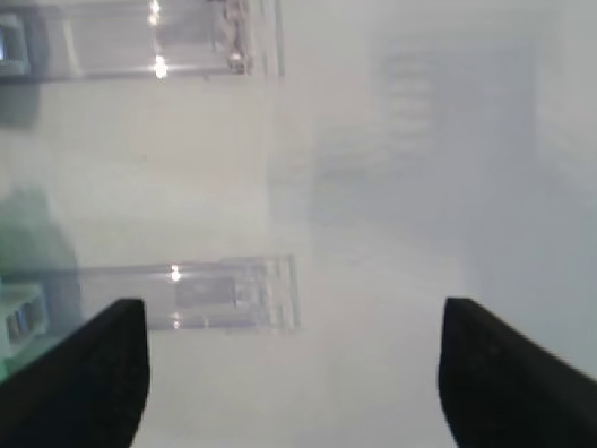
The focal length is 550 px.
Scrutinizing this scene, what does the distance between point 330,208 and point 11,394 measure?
0.670 ft

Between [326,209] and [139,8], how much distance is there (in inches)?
5.04

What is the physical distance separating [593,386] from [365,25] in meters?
0.208

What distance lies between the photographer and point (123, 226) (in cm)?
27.6

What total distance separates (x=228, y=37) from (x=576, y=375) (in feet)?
0.709

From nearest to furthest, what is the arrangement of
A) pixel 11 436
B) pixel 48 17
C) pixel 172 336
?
pixel 11 436, pixel 48 17, pixel 172 336

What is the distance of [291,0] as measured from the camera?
253mm

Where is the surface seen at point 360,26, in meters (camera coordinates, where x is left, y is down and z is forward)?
(-0.028, -0.091, 0.255)

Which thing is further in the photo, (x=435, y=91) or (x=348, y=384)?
(x=348, y=384)

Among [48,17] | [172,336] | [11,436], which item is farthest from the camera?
[172,336]

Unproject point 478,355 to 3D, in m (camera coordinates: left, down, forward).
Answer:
(-0.033, 0.024, 0.100)

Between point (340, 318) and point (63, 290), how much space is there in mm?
143

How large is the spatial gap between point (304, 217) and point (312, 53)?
0.257 feet

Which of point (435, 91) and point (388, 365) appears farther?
point (388, 365)

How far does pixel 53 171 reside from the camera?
0.889ft

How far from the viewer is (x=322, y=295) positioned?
0.283 meters

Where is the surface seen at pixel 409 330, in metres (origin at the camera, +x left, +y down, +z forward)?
(-0.057, 0.055, 0.286)

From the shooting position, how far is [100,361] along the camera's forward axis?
9.4 centimetres

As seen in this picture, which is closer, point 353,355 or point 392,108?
point 392,108

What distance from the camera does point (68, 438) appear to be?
3.26 inches

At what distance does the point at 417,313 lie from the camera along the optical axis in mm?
284

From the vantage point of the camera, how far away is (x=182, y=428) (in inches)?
11.77

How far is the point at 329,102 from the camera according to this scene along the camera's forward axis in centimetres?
26.3
